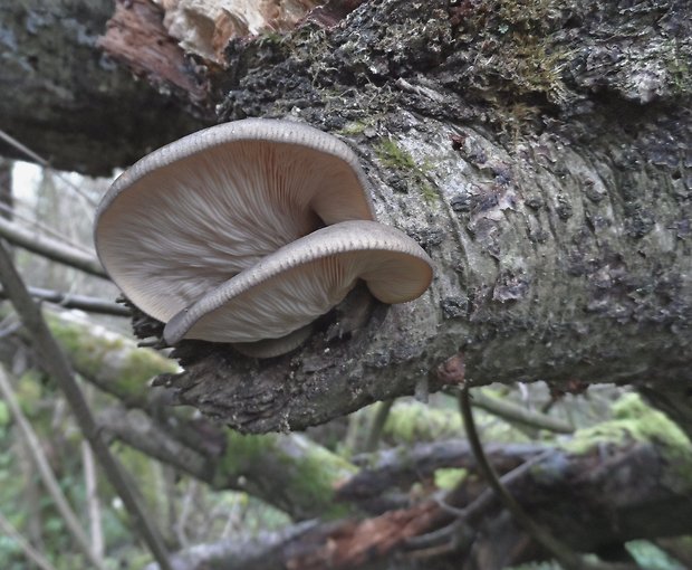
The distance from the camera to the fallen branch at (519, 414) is 27 inches.
